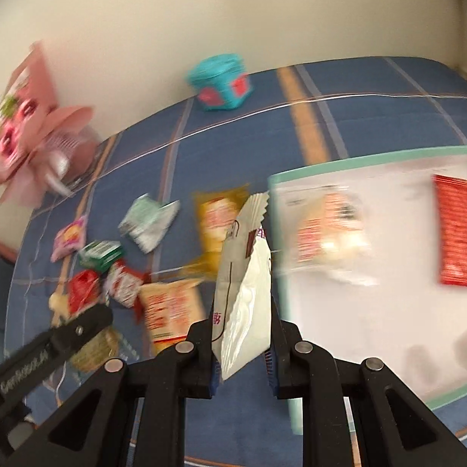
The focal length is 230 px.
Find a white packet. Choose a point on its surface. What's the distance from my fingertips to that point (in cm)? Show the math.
Where the fingertips would meet: pixel (242, 305), depth ≈ 12.9 cm
White packet: pixel (241, 301), depth ≈ 8.5 cm
Forward = object depth − fingertip depth = 8.5 − 12.9 = -4.4 cm
Right of the fingertips ≈ -0.1 cm
Down from the fingertips ≈ -1.4 cm
Straight-line distance = √(forward² + right² + down²) = √((-4.4)² + (-0.1)² + (-1.4)²) = 4.6 cm
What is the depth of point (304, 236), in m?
0.158
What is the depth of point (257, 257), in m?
0.093
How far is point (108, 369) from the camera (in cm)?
6.2
